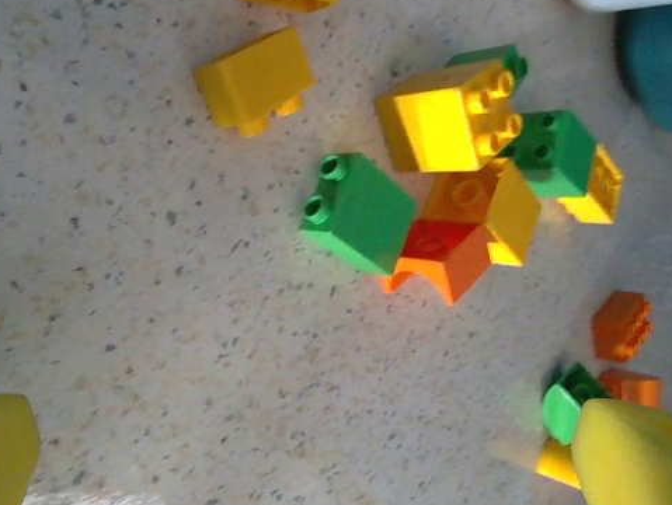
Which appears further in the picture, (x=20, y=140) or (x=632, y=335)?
(x=632, y=335)

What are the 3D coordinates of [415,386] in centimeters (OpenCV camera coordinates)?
(3.5, 6.0, 25.1)

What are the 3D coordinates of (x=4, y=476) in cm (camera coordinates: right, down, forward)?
(-5.2, 3.5, 8.4)

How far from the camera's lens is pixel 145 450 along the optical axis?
15.7 centimetres

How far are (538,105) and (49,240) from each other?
26.9 cm

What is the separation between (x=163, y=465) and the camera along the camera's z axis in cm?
16.2

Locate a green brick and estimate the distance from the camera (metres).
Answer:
(359, 211), 0.191 metres

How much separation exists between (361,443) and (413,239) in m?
0.09

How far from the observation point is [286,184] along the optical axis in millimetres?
186

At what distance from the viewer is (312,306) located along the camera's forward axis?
199 mm

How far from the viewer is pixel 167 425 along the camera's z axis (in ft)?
0.53

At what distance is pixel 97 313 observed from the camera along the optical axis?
14.3 cm

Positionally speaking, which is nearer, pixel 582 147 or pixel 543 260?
pixel 582 147

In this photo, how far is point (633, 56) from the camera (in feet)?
1.23

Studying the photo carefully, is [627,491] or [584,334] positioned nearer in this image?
[627,491]

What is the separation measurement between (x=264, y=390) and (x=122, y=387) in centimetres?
5.2

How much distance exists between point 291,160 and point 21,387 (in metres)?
0.11

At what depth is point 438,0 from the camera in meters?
0.24
